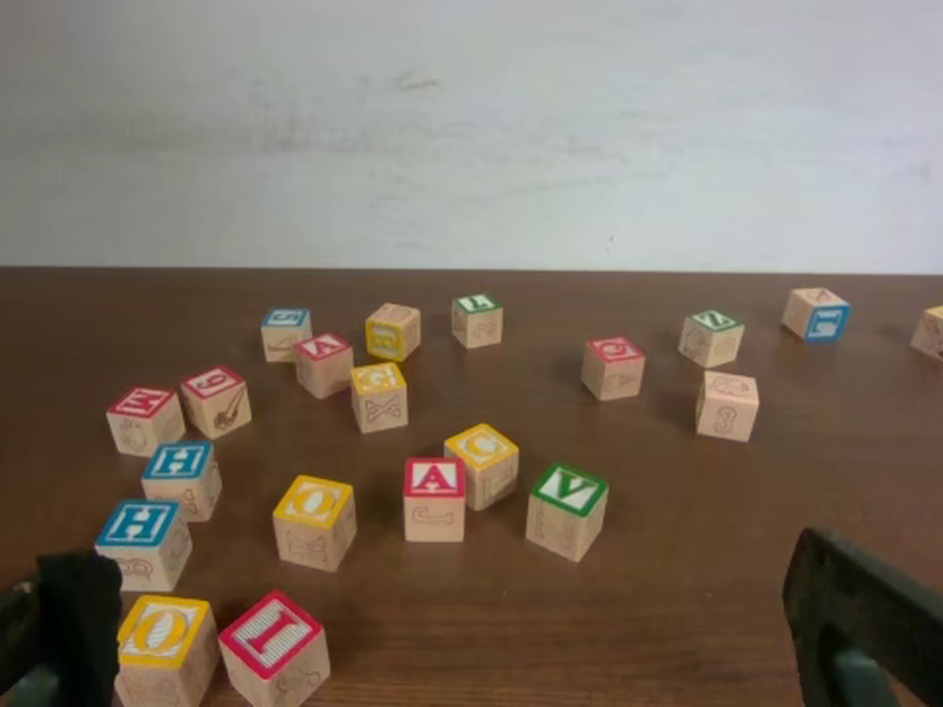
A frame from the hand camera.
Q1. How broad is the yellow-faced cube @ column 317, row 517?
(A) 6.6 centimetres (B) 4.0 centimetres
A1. (B)

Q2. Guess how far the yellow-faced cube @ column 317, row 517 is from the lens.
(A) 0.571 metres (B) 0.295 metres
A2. (B)

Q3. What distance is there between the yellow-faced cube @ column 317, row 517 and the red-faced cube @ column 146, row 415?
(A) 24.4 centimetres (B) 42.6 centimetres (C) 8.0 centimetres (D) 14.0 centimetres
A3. (D)

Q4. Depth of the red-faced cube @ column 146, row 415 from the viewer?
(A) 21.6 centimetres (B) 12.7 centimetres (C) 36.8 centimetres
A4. (C)

